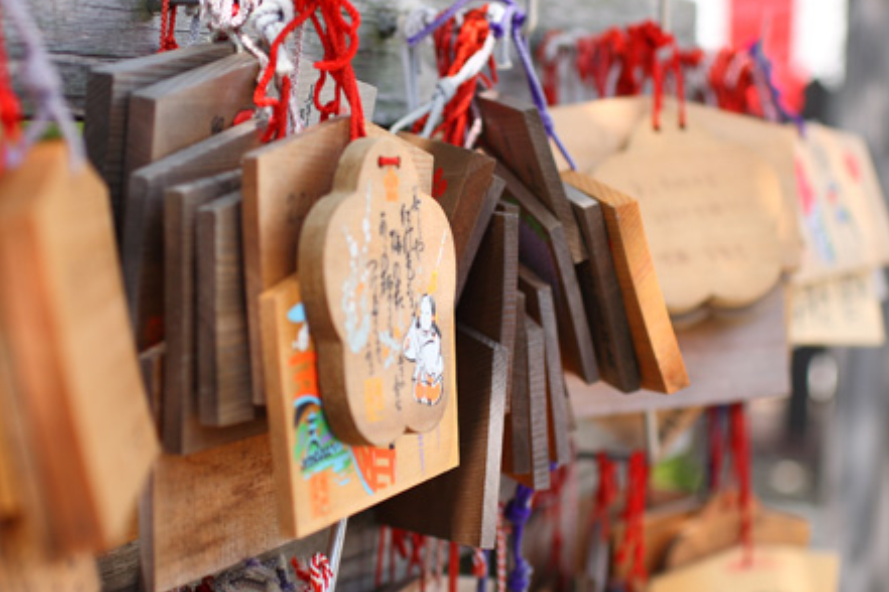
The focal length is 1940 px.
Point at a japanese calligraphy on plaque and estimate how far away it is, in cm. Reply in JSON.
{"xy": [379, 297], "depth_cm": 53.5}
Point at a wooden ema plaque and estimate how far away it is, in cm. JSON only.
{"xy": [71, 347], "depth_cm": 43.3}
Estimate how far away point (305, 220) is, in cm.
51.9
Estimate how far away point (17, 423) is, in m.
0.432
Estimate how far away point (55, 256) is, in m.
0.431
